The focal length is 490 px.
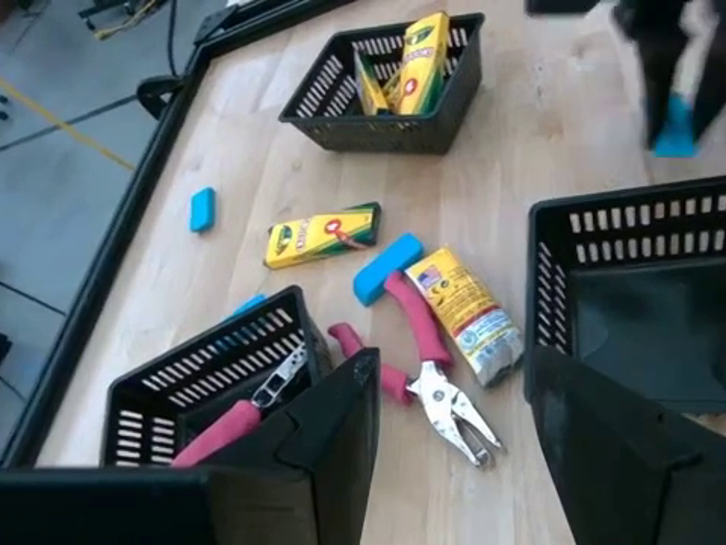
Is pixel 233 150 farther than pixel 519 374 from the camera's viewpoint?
Yes

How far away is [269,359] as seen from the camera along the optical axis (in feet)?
1.152

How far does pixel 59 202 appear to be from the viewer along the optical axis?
301.4 centimetres

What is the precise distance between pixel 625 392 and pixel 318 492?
5.2 cm

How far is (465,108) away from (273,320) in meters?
0.225

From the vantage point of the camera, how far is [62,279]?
8.251 feet

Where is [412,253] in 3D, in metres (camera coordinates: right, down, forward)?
(0.035, -0.013, 0.339)

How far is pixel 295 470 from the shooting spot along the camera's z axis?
58mm

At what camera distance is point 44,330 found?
7.655 ft

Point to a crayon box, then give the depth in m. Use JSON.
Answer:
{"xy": [321, 235], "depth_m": 0.391}

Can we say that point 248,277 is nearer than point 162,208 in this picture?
Yes

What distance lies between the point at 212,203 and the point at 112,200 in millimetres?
2523

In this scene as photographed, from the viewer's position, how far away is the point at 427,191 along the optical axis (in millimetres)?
379

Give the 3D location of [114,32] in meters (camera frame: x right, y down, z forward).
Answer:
(-2.077, -2.012, 4.298)

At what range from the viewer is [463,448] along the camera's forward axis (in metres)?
0.255

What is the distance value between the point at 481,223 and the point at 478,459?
0.524 ft

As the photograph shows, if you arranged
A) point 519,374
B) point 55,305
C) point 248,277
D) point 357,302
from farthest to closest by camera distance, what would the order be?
point 55,305
point 248,277
point 357,302
point 519,374

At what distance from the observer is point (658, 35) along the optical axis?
0.221 meters
